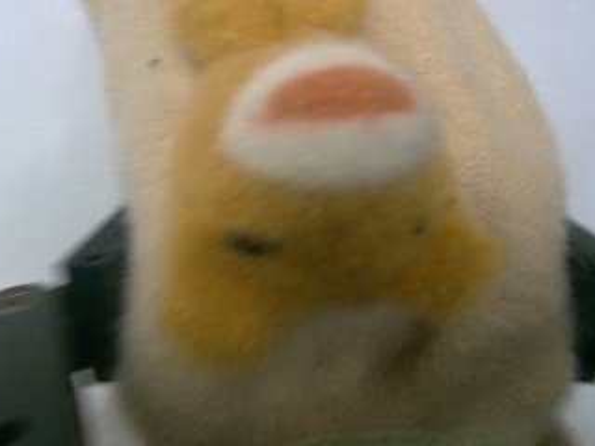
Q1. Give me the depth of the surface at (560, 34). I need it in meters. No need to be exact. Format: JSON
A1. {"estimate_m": 0.12}

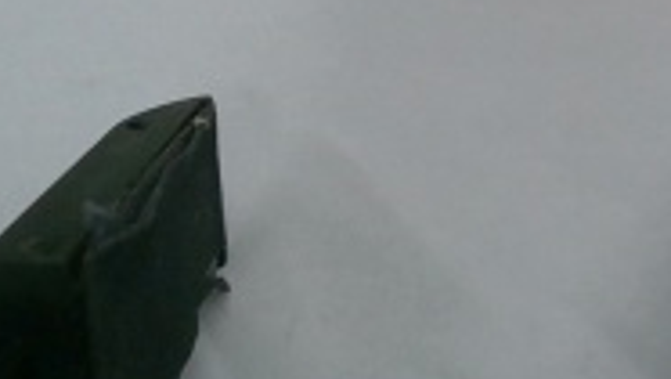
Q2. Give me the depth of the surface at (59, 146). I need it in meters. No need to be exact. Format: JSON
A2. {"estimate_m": 0.12}

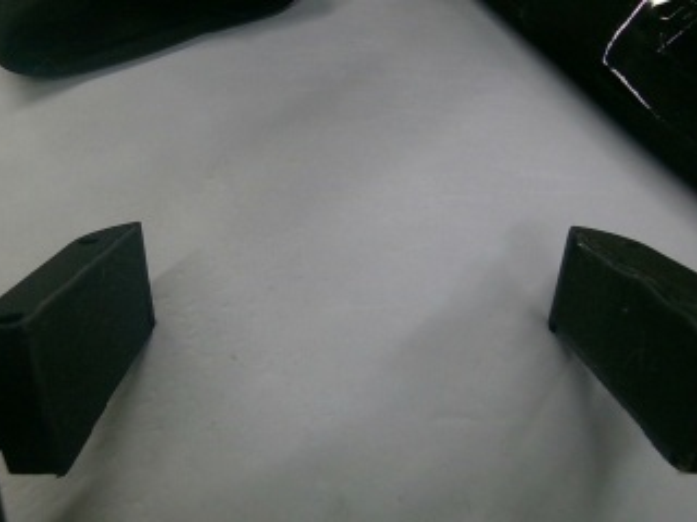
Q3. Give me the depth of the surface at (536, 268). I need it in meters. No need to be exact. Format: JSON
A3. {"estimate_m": 0.11}

